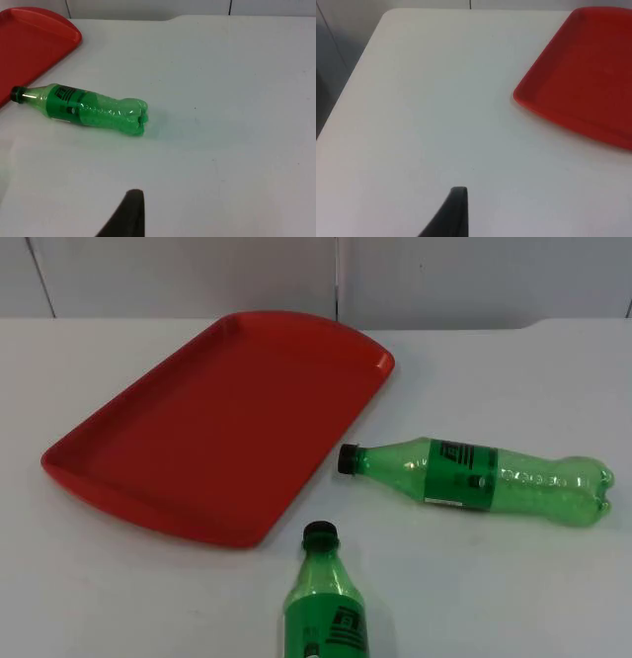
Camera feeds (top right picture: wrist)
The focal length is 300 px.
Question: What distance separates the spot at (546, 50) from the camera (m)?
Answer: 0.604 meters

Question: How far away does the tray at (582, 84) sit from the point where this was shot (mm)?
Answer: 560 millimeters

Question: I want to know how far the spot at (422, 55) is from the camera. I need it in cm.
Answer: 63.4 centimeters

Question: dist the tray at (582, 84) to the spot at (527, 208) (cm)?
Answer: 27.0 centimeters

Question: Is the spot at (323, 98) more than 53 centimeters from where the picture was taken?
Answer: Yes

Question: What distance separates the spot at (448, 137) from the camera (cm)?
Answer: 49.4 centimeters

